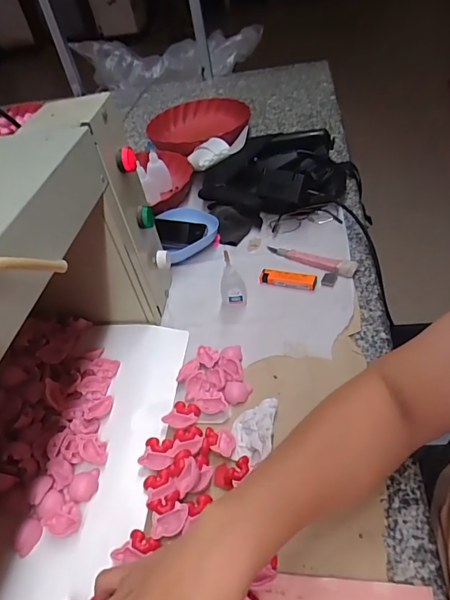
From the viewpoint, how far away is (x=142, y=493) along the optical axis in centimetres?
42.5

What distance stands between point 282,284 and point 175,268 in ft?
0.564

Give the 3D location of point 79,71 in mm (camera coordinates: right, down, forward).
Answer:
(-533, -839, 1539)

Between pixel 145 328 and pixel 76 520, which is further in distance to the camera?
pixel 145 328

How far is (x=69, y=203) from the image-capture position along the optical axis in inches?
14.45

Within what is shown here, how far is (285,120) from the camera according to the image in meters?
0.995

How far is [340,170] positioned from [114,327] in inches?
19.77

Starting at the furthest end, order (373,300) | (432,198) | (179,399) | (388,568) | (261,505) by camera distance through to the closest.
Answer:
(432,198), (373,300), (179,399), (388,568), (261,505)

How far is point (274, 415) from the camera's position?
0.454 metres

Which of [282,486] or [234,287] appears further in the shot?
[234,287]

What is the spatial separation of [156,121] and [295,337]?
28.06 inches

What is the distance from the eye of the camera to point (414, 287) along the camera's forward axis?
190.4 centimetres

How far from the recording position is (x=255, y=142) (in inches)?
30.28

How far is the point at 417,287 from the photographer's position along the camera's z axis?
189.9 centimetres

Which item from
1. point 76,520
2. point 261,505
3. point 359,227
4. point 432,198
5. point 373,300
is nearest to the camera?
point 261,505

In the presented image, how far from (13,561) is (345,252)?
540 millimetres

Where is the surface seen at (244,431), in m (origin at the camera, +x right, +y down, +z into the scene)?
(0.021, 0.139, 0.442)

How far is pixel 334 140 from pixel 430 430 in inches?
27.03

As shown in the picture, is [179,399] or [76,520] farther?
[179,399]

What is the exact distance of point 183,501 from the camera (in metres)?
0.394

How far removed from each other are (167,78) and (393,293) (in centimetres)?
130.0

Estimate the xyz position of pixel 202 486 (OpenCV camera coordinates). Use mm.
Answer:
(-22, 181, 407)

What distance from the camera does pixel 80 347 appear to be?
55.6 centimetres
